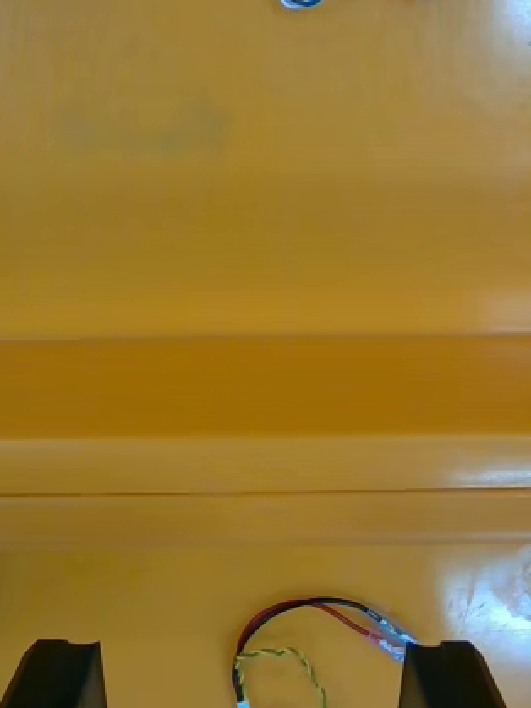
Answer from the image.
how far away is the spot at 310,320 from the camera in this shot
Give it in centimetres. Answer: ~21.6 centimetres
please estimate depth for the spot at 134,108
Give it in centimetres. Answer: ~19.4 centimetres
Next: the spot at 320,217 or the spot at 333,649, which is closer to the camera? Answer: the spot at 320,217
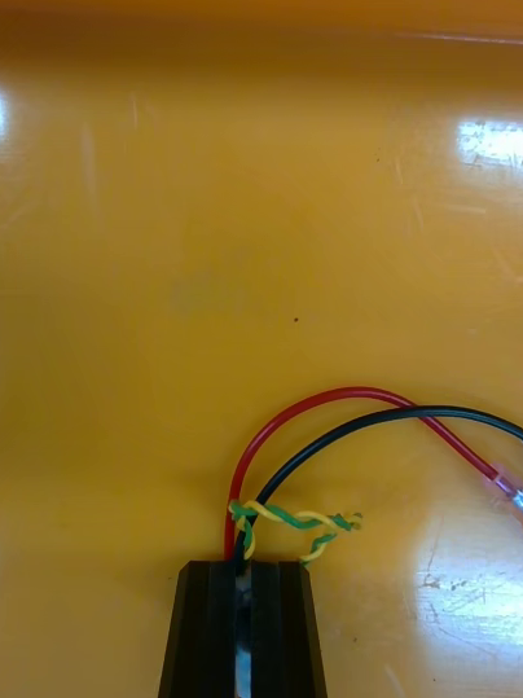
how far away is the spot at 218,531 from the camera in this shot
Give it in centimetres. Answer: ~10.7 centimetres
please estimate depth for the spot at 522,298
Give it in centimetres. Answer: ~9.8 centimetres
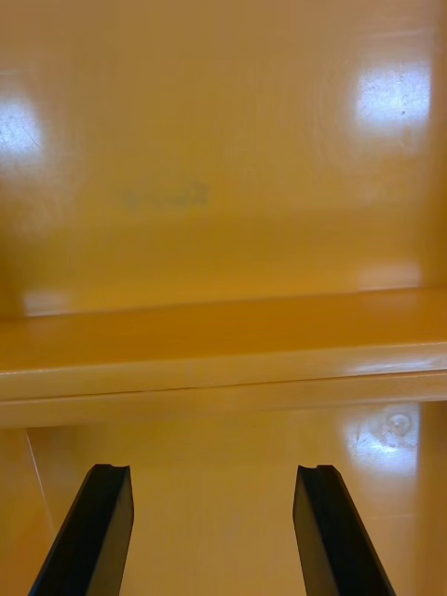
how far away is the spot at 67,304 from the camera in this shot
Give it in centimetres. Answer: ~22.5 centimetres
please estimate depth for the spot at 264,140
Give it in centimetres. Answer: ~19.7 centimetres
